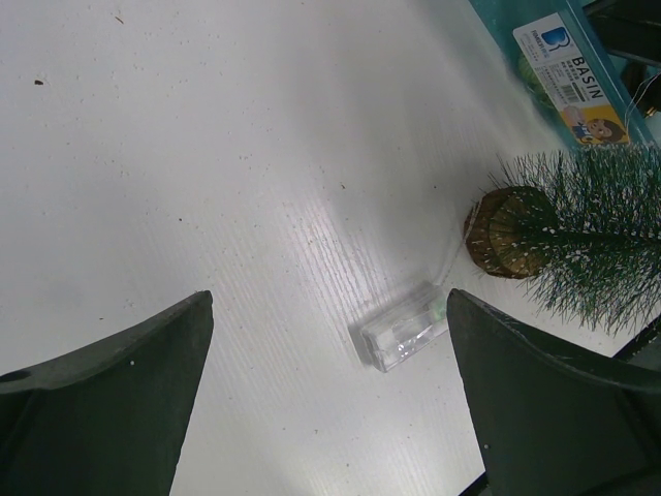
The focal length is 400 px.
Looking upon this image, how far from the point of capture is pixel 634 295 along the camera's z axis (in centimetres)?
25.1

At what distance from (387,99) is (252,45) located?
0.103 metres

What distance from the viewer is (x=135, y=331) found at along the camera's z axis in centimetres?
10.4

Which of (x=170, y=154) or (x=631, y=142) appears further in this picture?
(x=631, y=142)

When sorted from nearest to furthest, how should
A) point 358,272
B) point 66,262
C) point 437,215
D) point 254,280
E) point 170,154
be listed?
point 66,262 → point 170,154 → point 254,280 → point 358,272 → point 437,215

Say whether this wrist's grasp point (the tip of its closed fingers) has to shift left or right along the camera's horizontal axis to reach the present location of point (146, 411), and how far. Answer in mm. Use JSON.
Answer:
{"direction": "left", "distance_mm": 43}

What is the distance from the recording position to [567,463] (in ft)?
0.245

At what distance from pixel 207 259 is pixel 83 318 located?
7.3 centimetres

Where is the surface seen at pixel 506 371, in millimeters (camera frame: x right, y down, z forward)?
(43, 30, 99)

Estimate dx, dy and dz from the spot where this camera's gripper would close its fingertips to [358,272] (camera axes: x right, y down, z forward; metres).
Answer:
(0.020, -0.002, 0.145)

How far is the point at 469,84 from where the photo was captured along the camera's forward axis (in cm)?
33.2

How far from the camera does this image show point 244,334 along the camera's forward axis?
26.0 centimetres

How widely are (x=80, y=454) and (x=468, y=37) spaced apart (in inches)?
14.48

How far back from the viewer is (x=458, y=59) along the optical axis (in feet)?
1.067

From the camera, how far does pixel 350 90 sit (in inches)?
11.22

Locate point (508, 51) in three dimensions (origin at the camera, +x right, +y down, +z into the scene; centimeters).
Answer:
(14.7, -16.8, 33.6)

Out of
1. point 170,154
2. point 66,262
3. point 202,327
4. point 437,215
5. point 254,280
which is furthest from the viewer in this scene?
point 437,215

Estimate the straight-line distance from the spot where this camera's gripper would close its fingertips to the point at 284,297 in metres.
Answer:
0.125

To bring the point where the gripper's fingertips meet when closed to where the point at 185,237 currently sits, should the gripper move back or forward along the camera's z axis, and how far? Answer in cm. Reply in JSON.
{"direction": "forward", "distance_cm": 9.2}

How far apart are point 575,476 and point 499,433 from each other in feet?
0.100

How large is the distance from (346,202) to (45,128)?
0.180 meters

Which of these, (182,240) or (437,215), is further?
(437,215)

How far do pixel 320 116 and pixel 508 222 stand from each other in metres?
0.161

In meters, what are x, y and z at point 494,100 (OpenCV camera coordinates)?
(0.138, -0.129, 0.345)

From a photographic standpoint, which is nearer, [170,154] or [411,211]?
[170,154]

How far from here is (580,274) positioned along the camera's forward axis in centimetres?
26.4

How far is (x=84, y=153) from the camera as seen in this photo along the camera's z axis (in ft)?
0.710
